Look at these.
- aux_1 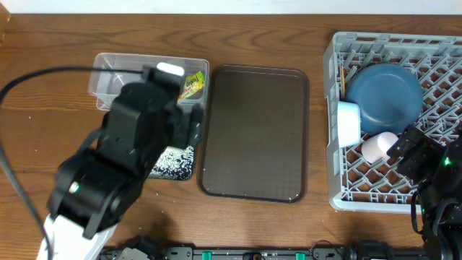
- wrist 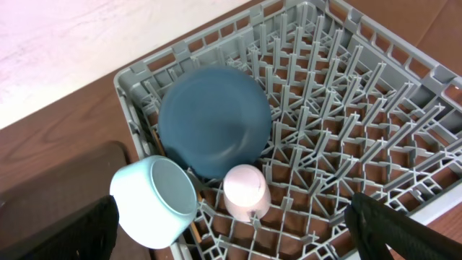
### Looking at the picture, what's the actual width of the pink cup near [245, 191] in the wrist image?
My estimate is 6.1 centimetres.

